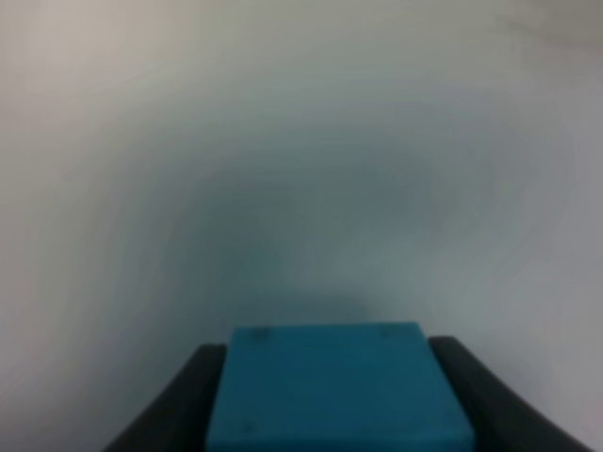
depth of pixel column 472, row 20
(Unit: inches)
~6.7 inches
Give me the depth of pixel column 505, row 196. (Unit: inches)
~7.1 inches
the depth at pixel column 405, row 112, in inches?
~6.6 inches
